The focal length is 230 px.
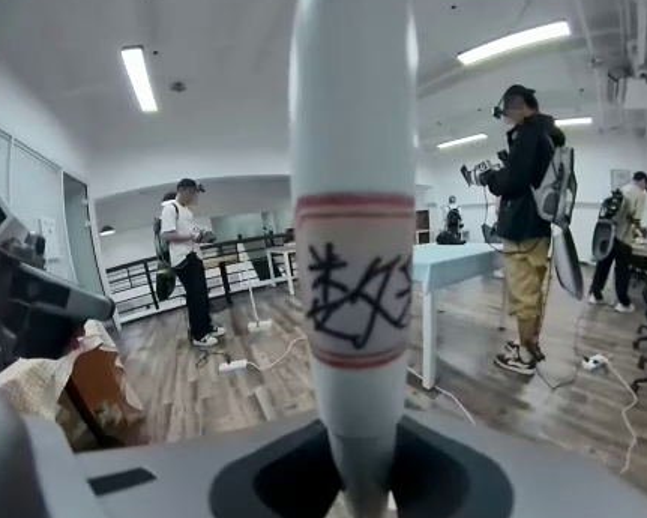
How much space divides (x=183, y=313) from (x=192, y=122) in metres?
3.19

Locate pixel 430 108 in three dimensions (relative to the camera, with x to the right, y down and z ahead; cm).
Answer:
(204.5, -322.6, 407.3)

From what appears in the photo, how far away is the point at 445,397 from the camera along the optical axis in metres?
0.98

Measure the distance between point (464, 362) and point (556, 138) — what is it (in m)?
1.50

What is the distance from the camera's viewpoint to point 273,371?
157.6cm

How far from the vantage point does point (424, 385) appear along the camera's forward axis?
3.570ft

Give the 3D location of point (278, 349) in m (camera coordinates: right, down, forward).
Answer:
(-0.417, 0.780, 1.920)

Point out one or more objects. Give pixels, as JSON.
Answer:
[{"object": "handle", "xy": [355, 281]}, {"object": "brown box", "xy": [98, 397]}]

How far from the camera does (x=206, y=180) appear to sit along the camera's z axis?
3930 millimetres

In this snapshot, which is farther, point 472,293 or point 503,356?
point 472,293

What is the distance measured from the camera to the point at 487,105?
350.4cm

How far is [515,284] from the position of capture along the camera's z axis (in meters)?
1.00

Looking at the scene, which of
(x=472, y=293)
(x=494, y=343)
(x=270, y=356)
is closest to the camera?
(x=494, y=343)

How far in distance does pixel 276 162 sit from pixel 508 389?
15.589 ft

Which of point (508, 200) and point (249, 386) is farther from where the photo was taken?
point (249, 386)

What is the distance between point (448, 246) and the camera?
1.61 m

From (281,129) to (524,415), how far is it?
5.25 metres

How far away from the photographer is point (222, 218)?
4.52 m
